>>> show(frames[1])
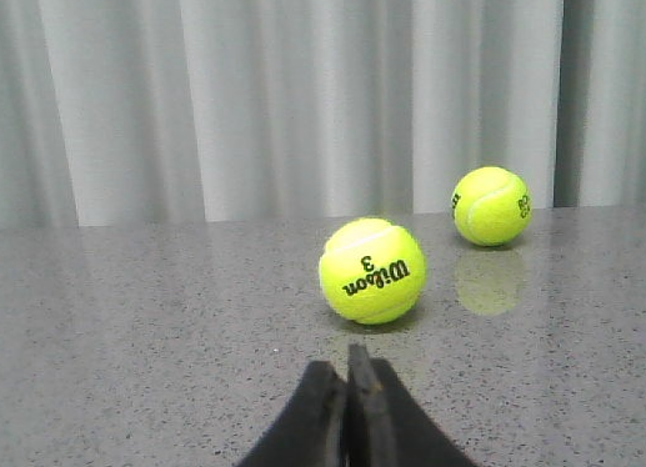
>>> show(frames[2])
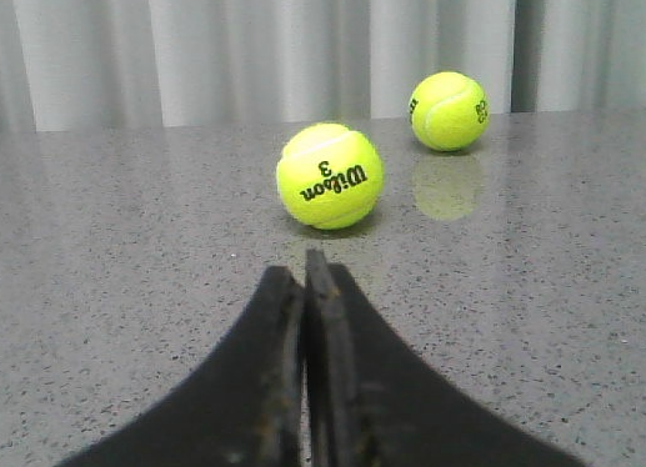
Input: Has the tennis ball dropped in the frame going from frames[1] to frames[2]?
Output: No.
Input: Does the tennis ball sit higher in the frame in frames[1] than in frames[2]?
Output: No.
